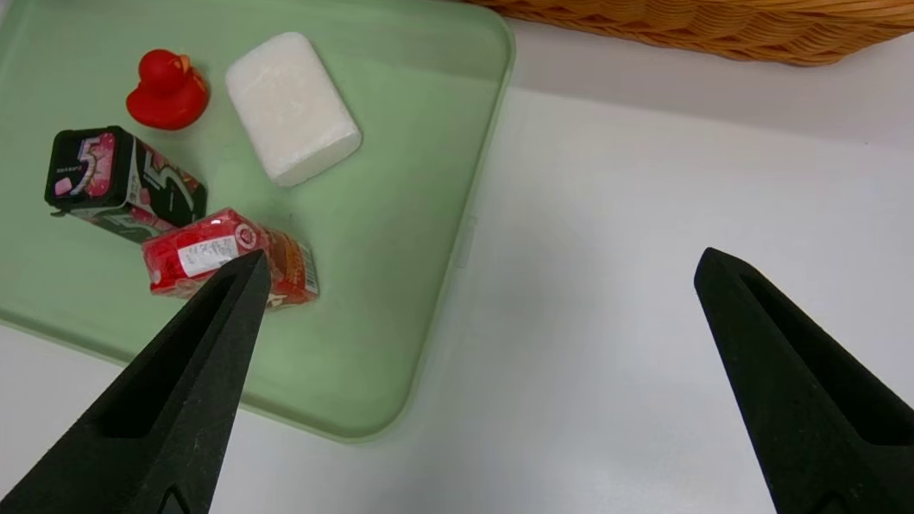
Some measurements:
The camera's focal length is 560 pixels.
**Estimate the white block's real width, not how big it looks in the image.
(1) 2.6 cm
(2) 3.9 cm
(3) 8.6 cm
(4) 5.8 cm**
4

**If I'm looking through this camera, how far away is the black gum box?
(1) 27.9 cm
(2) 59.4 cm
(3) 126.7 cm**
1

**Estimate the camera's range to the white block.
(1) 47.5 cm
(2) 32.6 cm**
2

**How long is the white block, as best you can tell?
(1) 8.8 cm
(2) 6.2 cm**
1

